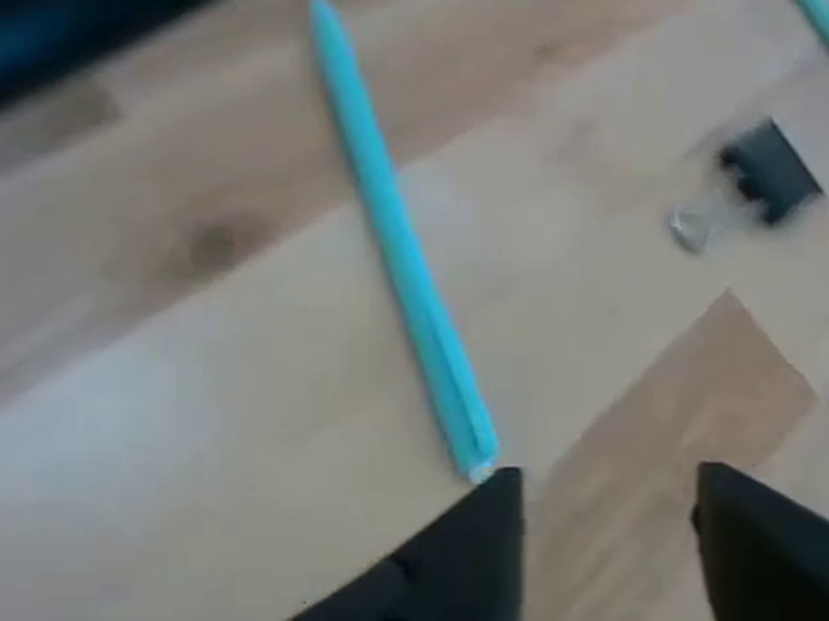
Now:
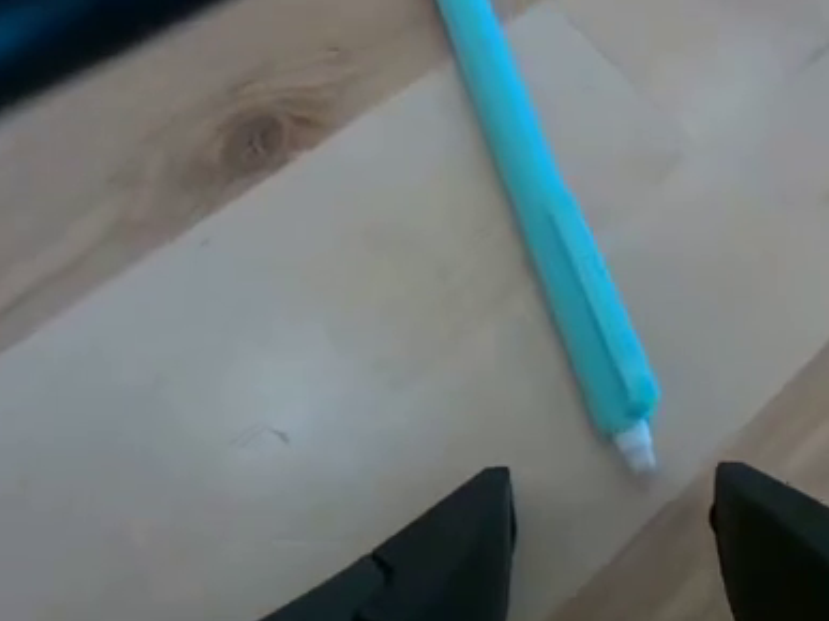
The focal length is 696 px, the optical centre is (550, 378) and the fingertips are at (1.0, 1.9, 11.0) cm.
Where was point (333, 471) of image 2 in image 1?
[266, 490]
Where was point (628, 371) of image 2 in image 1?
[476, 427]
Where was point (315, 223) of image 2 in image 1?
[260, 311]
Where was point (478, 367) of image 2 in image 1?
[371, 418]
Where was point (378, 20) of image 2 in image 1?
[304, 163]
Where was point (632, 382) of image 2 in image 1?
[479, 435]
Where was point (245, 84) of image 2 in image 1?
[204, 202]
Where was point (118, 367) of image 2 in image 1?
[105, 415]
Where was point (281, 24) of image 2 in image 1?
[231, 157]
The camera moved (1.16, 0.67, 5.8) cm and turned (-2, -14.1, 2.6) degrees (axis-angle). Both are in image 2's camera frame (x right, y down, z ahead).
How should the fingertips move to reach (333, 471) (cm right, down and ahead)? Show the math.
In image 1: (266, 490)
Lens distortion: small
Corrected for the turn = (266, 490) rotated by (2, 14.1, -2.6) degrees = (456, 467)
Parallax in x = 456 - 333 = 123 px
Pixels from centre = 456 - 550 = -94 px
Depth = (focal length × move right - pixels from centre × move ahead) / parallax = (696 × 1.16 - (-94) × 5.8) / 123 = (807.36 - (-545.2)) / 123 = 1352.56 / 123 = 11.0 cm
Right of the camera = (x - centre x) × depth / focal length = (333 - 550) × 11.0 / 696 = -3.4 cm
Down from the camera = (y - centre y) × depth / focal length = (471 - 378) × 11.0 / 696 = 1.5 cm
Offset = (right, down, depth) - fingertips = (-3.4, 1.5, 11.0) - (1.0, 1.9, 11.0) = (-4.4, -0.4, 0.0) cm
Between the fingers? maybe
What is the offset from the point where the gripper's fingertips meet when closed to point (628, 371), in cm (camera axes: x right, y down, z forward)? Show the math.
In image 1: (476, 427)
Lens distortion: small
Corrected for the turn = (476, 427) rotated by (2, 14.1, -2.6) degrees = (650, 402)
Parallax in y = 402 - 371 = 31 px
Pixels from centre = 402 - 378 = 24 px
Depth = (focal length × move down - pixels from centre × move ahead) / parallax = (696 × 0.67 - 24 × 5.8) / 31 = (466.32 - 139.2) / 31 = 327.12 / 31 = 10.6 cm
Right of the camera = (x - centre x) × depth / focal length = (628 - 550) × 10.6 / 696 = 1.2 cm
Down from the camera = (y - centre y) × depth / focal length = (371 - 378) × 10.6 / 696 = -0.1 cm
Offset = (right, down, depth) - fingertips = (1.2, -0.1, 10.6) - (1.0, 1.9, 11.0) = (0.2, -2.0, -0.4) cm
Between the fingers? no
